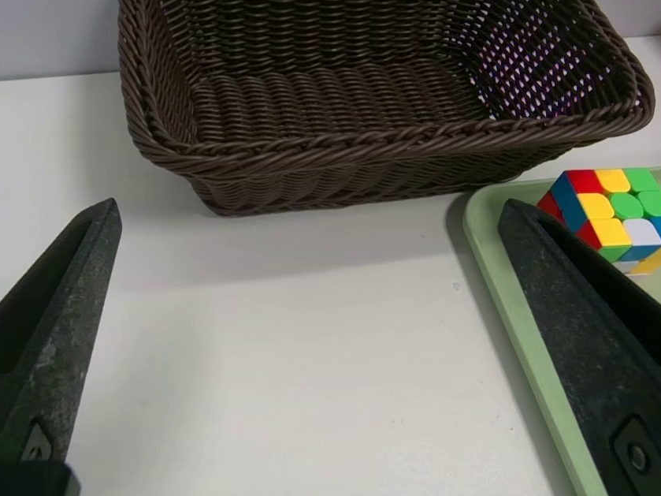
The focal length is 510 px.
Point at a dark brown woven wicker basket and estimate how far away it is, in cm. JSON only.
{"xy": [378, 146], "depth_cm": 25.6}
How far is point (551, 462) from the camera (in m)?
0.269
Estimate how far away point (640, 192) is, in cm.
29.9
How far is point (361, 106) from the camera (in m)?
0.398
